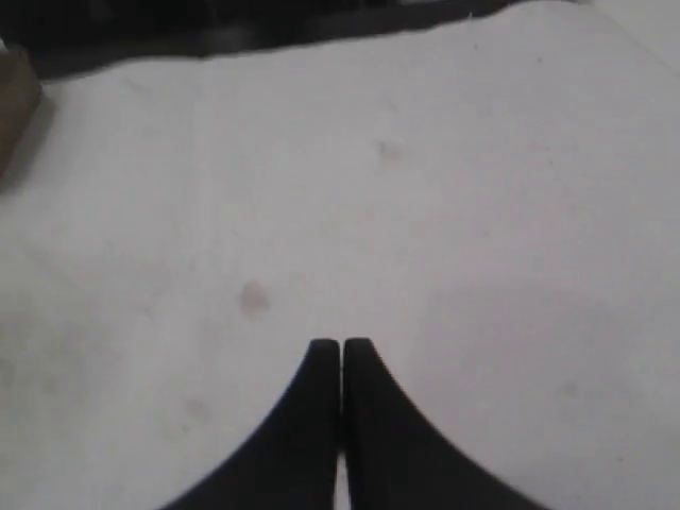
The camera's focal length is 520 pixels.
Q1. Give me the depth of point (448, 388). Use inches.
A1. Roughly 9.4 inches.

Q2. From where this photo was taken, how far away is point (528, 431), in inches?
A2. Roughly 8.7 inches.

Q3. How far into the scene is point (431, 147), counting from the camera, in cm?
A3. Roughly 37.3 centimetres.

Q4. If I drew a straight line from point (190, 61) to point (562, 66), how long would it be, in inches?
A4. Roughly 13.2 inches.

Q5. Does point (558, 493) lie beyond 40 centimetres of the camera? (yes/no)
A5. No.

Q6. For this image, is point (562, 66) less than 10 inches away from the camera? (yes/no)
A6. No.

